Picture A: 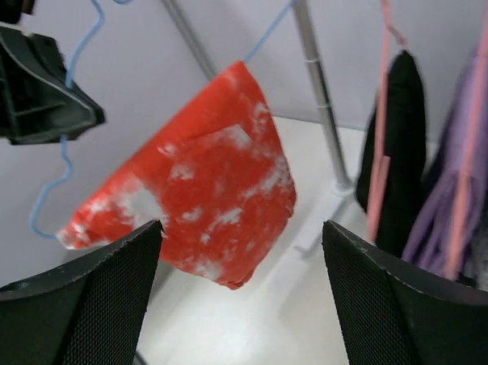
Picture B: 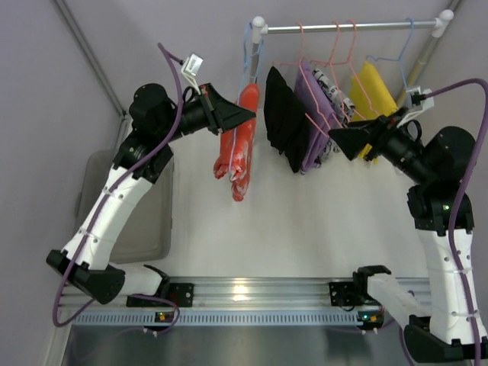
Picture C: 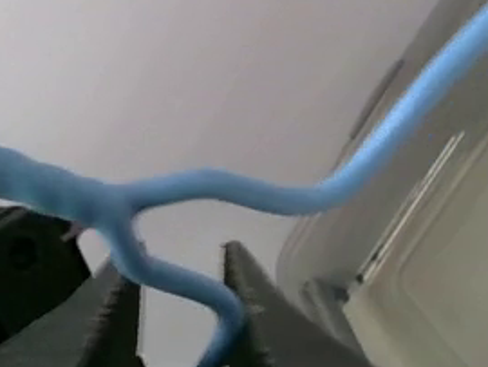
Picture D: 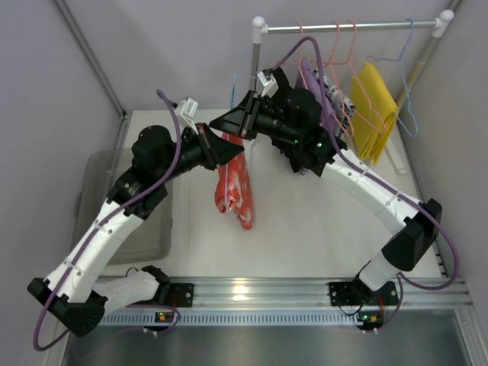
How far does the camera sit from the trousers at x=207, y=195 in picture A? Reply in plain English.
The distance from the camera to the trousers at x=207, y=195 in picture A is 371 millimeters.
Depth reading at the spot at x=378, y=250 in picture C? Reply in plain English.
The depth of the spot at x=378, y=250 in picture C is 773 millimeters.
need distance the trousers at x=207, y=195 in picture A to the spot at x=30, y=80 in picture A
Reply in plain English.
The segment joining the trousers at x=207, y=195 in picture A and the spot at x=30, y=80 in picture A has a length of 204 millimeters.
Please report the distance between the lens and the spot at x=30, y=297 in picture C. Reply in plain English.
The camera depth at the spot at x=30, y=297 in picture C is 158 millimeters.
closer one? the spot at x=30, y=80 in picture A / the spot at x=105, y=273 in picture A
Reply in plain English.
The nearer to the camera, of the spot at x=30, y=80 in picture A and the spot at x=105, y=273 in picture A, is the spot at x=105, y=273 in picture A.
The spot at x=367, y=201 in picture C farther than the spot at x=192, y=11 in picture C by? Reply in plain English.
Along the depth axis, the spot at x=367, y=201 in picture C lies beyond the spot at x=192, y=11 in picture C by 110 millimeters.
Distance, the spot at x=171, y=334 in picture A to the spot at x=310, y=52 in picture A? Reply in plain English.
The real-world distance between the spot at x=171, y=334 in picture A and the spot at x=310, y=52 in picture A is approximately 588 millimeters.
